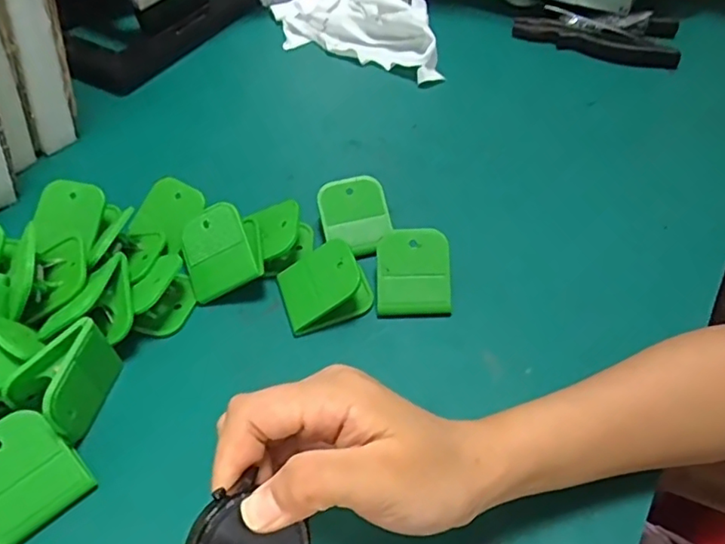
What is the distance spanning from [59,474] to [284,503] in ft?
0.550

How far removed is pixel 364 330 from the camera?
1.270ft

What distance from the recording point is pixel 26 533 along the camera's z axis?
30.7 centimetres

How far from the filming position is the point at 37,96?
18.30 inches

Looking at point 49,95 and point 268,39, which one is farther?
point 268,39

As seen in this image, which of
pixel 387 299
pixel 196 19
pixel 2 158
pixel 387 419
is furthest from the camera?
pixel 196 19

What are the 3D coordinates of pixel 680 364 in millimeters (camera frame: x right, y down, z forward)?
(159, 46, 284)

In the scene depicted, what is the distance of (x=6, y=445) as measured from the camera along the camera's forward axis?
31.6 cm

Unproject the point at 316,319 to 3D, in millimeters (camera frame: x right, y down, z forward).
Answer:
(-28, 30, 371)

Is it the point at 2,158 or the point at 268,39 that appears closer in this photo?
the point at 2,158

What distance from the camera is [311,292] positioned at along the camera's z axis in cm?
37.6

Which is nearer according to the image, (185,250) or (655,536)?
(185,250)

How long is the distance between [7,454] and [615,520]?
1.011 feet

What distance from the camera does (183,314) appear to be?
390mm

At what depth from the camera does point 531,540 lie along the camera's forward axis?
0.291 meters

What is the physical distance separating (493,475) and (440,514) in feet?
0.107

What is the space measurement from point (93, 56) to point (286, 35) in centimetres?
17.2

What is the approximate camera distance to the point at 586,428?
0.848 feet

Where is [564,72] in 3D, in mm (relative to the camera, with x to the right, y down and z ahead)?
(186, -183, 530)

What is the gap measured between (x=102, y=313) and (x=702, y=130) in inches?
18.43

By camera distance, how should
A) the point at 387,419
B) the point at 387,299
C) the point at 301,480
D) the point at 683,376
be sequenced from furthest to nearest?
1. the point at 387,299
2. the point at 683,376
3. the point at 387,419
4. the point at 301,480

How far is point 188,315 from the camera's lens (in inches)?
15.37

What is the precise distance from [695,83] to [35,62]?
528 millimetres
